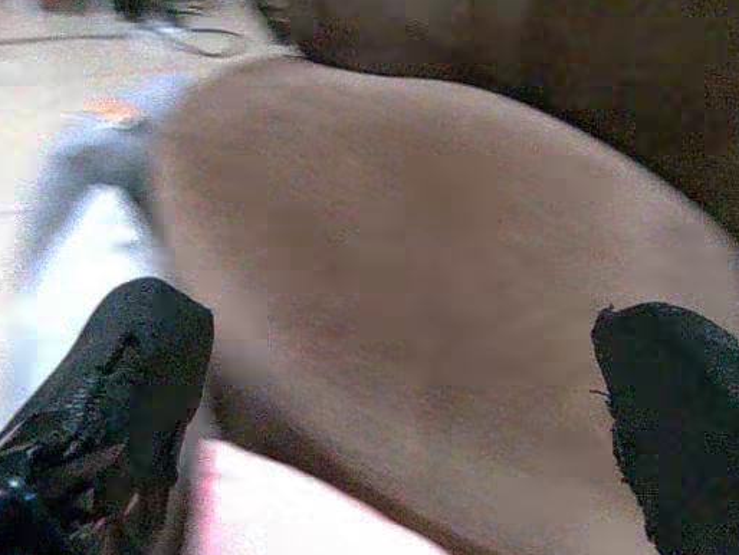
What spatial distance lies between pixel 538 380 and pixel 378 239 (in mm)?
164

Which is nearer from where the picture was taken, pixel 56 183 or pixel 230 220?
pixel 230 220

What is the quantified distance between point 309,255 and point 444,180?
157mm

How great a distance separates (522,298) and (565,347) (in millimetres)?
48

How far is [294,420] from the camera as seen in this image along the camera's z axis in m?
0.387

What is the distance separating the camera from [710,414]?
0.073 m

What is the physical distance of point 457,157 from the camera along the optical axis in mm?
573

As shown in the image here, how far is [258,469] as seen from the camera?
386 mm

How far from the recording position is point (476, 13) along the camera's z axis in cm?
74.8

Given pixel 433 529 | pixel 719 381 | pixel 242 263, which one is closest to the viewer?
pixel 719 381

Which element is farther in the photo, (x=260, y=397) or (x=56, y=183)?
(x=56, y=183)

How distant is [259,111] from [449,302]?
1.035ft

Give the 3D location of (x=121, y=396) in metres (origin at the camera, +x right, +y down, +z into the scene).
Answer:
(-0.029, 0.014, 0.069)

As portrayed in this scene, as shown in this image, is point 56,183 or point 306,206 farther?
point 56,183

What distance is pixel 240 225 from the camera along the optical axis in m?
0.487

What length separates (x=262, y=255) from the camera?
462mm

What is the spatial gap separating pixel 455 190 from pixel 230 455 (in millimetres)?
292

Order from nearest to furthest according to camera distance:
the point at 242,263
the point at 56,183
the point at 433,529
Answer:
1. the point at 433,529
2. the point at 242,263
3. the point at 56,183

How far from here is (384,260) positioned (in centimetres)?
45.2

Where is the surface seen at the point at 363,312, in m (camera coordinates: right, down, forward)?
(-0.005, 0.025, 0.420)

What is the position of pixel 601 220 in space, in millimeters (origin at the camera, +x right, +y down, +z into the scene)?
(216, -53, 544)

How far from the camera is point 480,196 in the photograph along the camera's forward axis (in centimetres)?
52.7

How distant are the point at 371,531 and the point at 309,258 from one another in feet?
0.668
